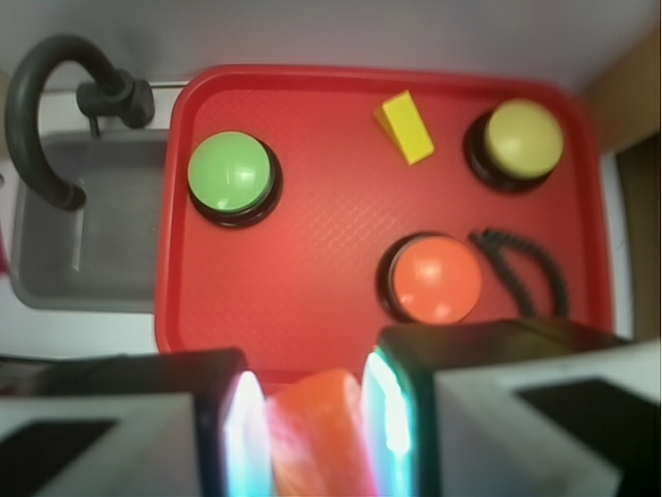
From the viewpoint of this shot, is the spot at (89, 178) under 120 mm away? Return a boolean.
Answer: false
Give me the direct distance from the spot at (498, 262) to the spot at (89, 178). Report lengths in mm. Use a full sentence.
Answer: In the real scene, the spot at (498, 262) and the spot at (89, 178) are separated by 368 mm, point to point.
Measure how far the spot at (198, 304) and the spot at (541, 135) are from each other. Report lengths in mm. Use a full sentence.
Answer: distance from the spot at (198, 304) to the spot at (541, 135) is roughly 322 mm
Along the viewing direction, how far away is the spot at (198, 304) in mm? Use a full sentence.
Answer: The range from the camera to the spot at (198, 304) is 281 mm.
